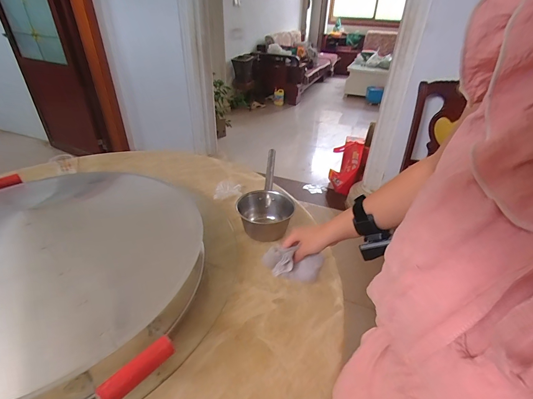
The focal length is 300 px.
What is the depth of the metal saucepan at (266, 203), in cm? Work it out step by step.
Opposite edges: (273, 149), (264, 242)
Actual size ≈ 28.6 cm
Apparent size = √((273 - 264)² + (242 - 149)²) = 93 px
Depth = focal length · actual size / apparent size = 300 · 28.6 / 93 = 92.3 cm
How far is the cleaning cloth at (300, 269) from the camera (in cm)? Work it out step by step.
Opposite edges: (263, 255), (320, 269)
Actual size ≈ 12.0 cm
Apparent size = √((320 - 263)² + (269 - 255)²) = 59 px
Depth = focal length · actual size / apparent size = 300 · 12.0 / 59 = 61.0 cm
